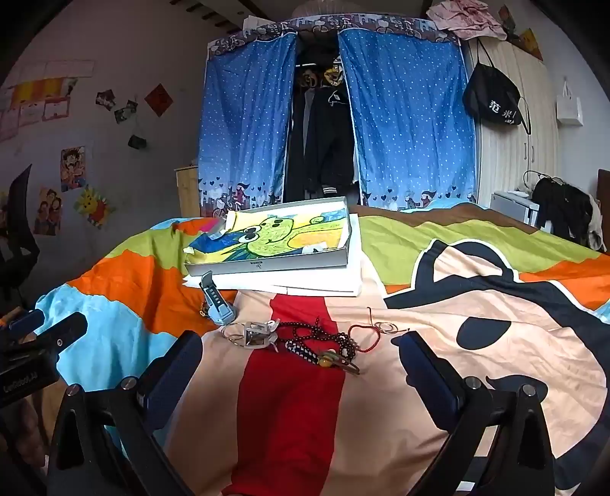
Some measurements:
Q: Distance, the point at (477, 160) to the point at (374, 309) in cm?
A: 116.6 centimetres
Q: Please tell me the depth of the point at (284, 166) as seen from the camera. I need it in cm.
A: 120.1 centimetres
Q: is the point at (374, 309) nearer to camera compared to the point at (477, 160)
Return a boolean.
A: true
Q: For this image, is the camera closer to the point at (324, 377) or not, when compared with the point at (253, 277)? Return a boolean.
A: true
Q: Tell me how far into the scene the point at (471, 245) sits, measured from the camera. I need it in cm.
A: 42.1 centimetres
